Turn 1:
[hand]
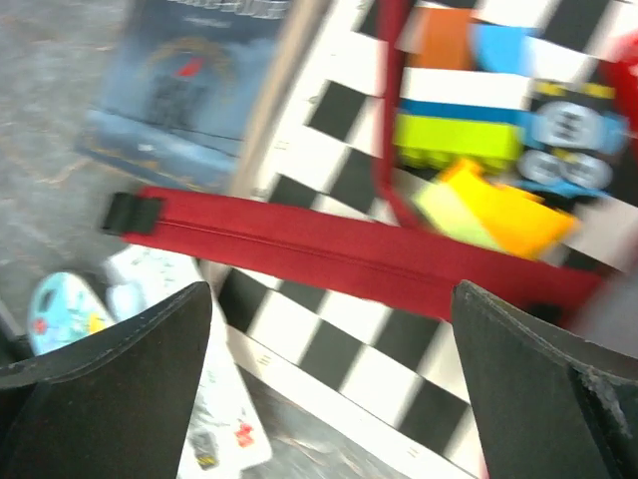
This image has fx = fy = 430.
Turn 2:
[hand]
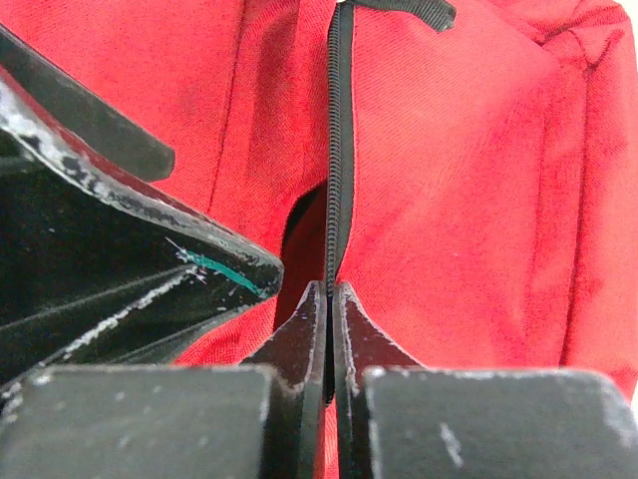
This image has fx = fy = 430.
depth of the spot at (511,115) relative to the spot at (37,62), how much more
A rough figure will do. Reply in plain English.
Close to 10 centimeters.

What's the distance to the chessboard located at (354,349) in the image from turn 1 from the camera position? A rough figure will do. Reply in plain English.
The chessboard located at (354,349) in the image from turn 1 sits about 28 centimeters away.

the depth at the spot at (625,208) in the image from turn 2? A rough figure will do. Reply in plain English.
23 centimeters.

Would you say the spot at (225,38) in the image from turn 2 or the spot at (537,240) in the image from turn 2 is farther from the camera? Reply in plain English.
It's the spot at (537,240) in the image from turn 2.

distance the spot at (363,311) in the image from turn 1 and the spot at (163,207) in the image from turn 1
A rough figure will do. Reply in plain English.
I'd say 15 centimeters.

